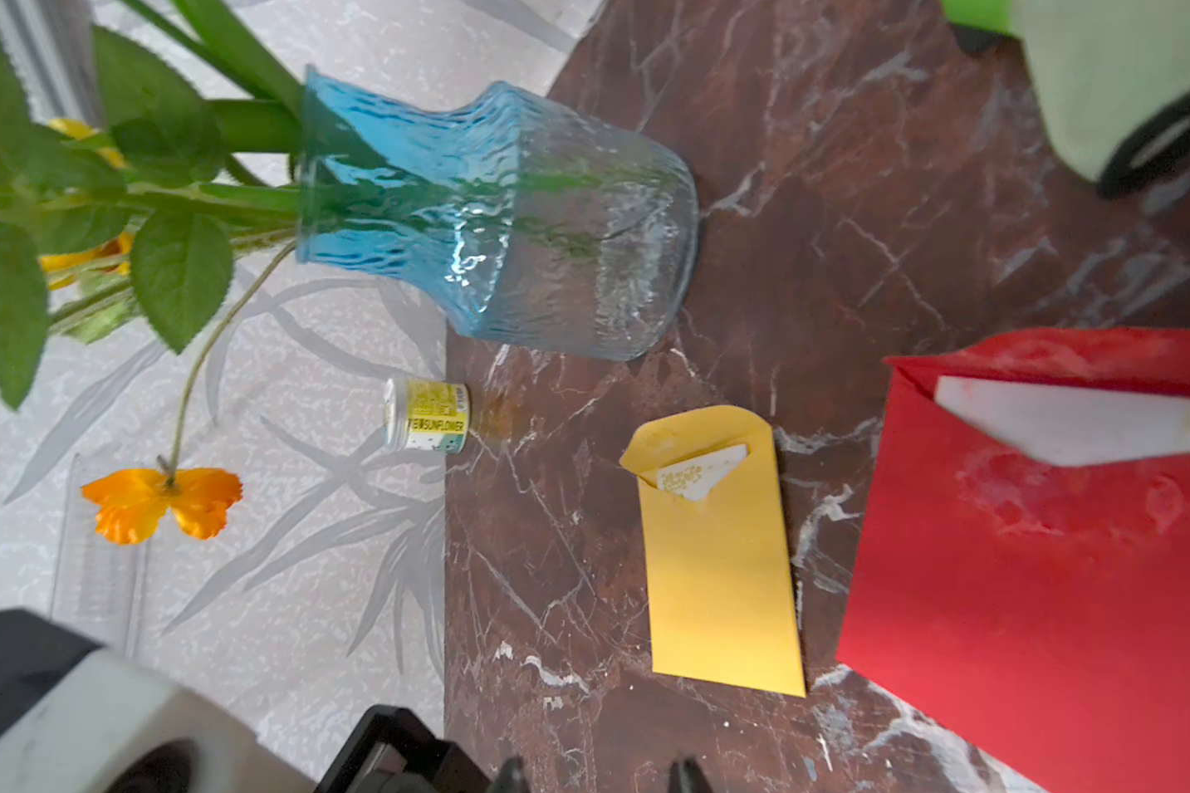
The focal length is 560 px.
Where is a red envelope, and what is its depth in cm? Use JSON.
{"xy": [1098, 614], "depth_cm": 15.4}
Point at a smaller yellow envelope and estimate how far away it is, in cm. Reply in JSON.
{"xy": [722, 600], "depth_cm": 28.2}
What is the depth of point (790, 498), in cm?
25.2
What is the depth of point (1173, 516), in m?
0.141
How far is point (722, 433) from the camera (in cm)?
27.7
